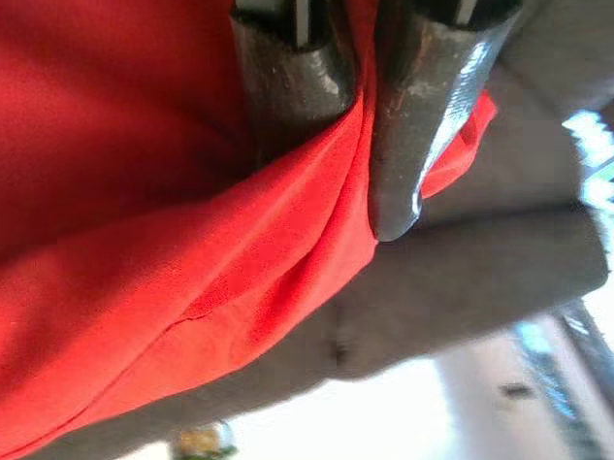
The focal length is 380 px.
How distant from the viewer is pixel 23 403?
0.214 ft

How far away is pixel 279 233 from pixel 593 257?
107.9 cm

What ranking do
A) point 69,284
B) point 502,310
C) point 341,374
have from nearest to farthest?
point 69,284 → point 341,374 → point 502,310

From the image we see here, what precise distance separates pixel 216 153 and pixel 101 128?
2.1cm

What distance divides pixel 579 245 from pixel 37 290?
3.510ft

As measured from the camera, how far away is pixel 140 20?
0.221ft

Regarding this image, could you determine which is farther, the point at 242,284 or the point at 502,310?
the point at 502,310

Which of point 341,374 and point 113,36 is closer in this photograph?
point 113,36

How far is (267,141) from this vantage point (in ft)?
0.20

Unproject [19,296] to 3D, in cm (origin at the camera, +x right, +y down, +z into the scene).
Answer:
(-4.7, 1.1, 6.2)

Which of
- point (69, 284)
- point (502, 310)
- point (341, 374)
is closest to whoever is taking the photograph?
point (69, 284)

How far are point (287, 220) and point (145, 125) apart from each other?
35mm

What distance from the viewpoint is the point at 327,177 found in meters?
0.06

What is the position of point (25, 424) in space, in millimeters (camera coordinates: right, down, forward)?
(-50, 35, 68)

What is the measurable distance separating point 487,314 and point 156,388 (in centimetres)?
82.9

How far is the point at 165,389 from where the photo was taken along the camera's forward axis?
0.09m

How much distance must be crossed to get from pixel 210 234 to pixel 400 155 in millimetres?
32

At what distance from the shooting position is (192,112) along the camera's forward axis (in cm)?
7.3

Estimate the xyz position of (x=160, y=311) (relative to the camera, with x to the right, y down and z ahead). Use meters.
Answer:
(-0.023, 0.013, 0.061)

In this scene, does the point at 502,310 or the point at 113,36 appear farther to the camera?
the point at 502,310

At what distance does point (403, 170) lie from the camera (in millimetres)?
64

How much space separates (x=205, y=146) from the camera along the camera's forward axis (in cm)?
7.4

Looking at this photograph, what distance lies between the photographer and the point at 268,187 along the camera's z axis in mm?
58
